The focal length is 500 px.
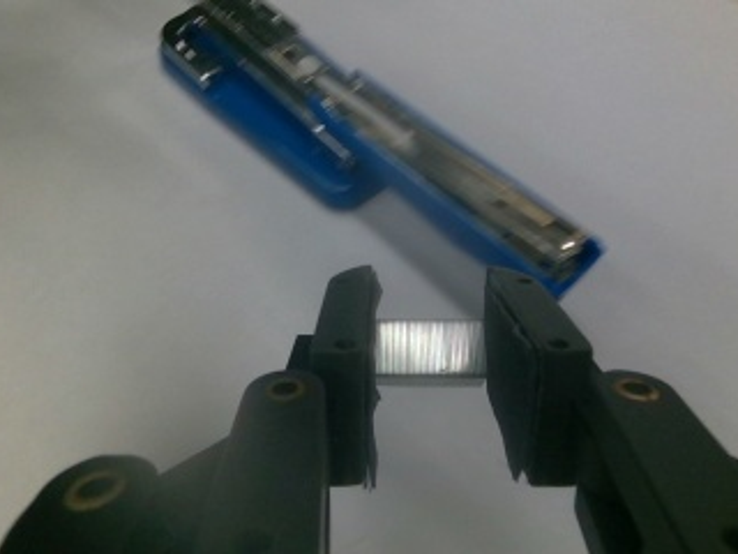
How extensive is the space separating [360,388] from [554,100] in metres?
0.204

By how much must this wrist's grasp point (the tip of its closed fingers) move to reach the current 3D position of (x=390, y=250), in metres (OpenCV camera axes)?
(-0.004, -0.016, 0.076)

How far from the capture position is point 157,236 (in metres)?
0.192

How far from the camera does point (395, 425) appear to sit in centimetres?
15.6

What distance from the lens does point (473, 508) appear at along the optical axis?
0.144m

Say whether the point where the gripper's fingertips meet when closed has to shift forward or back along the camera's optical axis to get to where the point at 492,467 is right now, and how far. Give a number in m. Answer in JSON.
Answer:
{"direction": "forward", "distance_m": 0.037}

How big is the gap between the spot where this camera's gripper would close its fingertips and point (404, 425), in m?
0.059

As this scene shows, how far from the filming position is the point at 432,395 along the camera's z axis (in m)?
0.161

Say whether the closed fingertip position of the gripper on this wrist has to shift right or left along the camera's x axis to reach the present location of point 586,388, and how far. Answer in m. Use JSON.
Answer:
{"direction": "right", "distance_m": 0.019}

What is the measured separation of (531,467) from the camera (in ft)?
0.246

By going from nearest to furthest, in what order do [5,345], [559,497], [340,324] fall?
[340,324] < [559,497] < [5,345]

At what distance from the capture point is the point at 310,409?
6.4 cm

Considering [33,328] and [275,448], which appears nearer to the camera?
[275,448]

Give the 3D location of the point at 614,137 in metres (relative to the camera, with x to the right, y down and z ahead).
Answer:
(0.109, -0.062, 0.217)

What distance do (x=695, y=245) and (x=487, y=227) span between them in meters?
0.098

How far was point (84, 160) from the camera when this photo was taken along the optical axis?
0.212 m

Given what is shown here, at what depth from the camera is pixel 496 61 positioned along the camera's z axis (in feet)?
0.796

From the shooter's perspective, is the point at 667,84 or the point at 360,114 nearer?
the point at 360,114

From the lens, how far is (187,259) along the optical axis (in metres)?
0.187

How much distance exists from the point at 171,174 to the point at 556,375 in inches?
7.20

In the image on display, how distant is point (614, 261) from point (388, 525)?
0.405ft

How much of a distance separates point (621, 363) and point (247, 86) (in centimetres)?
17.9

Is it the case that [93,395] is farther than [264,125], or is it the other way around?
[264,125]

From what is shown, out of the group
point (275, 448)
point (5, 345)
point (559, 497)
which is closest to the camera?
point (275, 448)

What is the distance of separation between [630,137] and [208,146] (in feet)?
0.604

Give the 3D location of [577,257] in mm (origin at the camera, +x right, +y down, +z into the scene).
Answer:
(60, -6, 142)

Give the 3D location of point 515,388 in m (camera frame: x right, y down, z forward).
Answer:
(0.023, 0.018, 0.079)
